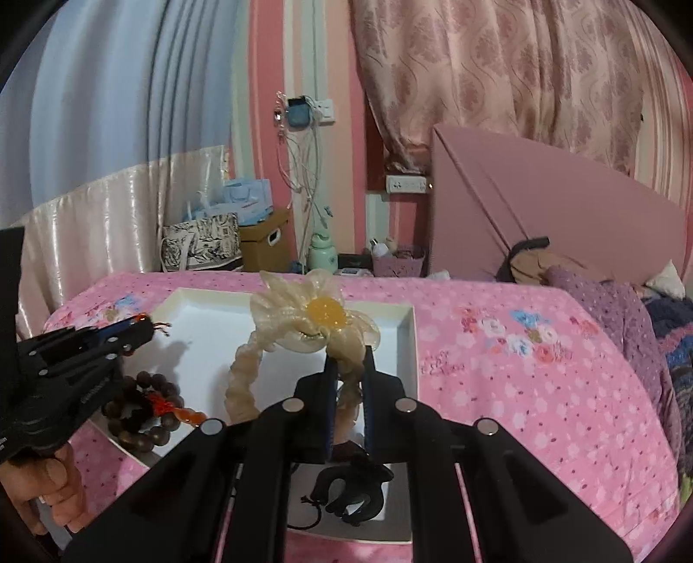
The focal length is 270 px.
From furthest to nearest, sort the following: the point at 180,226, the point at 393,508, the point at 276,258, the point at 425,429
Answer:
1. the point at 276,258
2. the point at 180,226
3. the point at 393,508
4. the point at 425,429

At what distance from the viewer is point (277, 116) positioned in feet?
2.748

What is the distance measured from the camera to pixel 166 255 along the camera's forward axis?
669 millimetres

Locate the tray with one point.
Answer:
(407, 338)

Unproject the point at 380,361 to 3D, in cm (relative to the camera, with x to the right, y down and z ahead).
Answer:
(3.4, 8.1, 27.0)

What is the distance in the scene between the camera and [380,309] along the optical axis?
0.305m

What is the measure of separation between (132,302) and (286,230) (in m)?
0.758

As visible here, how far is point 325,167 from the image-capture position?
0.938m

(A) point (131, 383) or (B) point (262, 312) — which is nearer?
(B) point (262, 312)

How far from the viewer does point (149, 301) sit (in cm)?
36.3

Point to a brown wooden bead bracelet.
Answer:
(143, 407)

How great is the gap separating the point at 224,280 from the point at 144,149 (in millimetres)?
439

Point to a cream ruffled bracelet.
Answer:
(303, 325)

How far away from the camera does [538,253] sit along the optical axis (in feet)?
2.574

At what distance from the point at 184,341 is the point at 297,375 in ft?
0.541

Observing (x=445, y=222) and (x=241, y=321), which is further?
(x=445, y=222)

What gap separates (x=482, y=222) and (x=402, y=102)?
510 millimetres

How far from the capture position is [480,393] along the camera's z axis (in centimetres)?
21.2

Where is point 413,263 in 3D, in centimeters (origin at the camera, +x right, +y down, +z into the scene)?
(24.4, -7.6, 96.0)

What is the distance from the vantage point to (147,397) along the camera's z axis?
0.639 ft
